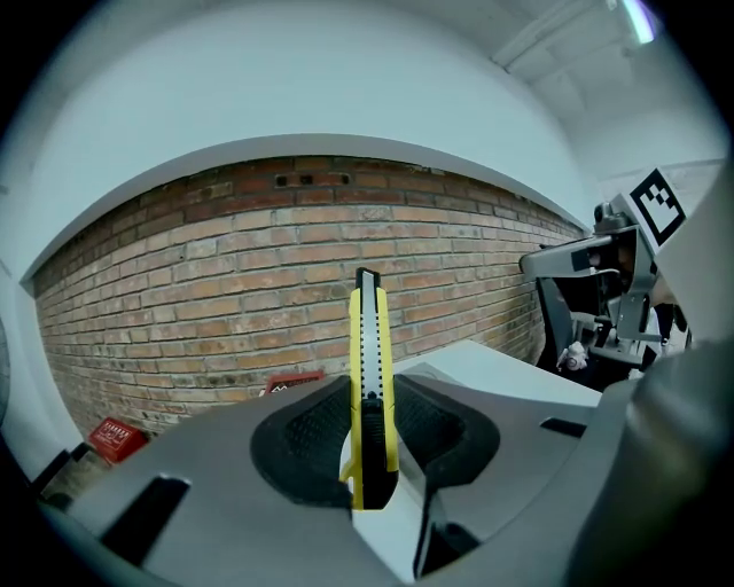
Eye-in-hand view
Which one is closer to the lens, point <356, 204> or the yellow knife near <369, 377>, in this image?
yellow knife near <369, 377>

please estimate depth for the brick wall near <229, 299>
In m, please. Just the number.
0.411

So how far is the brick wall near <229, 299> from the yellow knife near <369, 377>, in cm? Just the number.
50.0

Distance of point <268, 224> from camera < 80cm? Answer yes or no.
yes

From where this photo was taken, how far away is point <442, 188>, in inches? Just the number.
22.6

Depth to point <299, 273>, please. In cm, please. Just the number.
46.5

